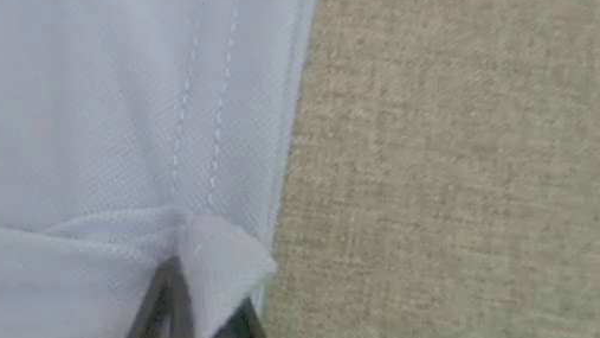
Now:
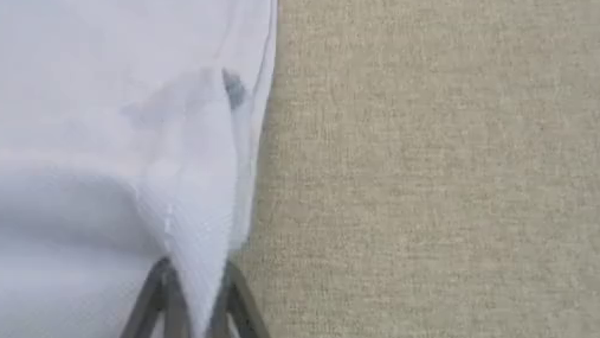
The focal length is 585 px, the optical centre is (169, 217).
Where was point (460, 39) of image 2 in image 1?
out of view
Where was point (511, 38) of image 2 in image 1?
out of view
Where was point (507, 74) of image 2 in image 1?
out of view
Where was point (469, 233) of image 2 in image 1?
out of view
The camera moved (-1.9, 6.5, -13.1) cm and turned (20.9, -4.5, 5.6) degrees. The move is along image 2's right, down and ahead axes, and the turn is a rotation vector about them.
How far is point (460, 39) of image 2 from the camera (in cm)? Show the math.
Same point in image 1: out of view, so can't triangulate
Depth by eye ≈ 23.0 cm
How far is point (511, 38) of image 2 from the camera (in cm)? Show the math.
Same point in image 1: out of view, so can't triangulate
Depth by eye ≈ 22.6 cm
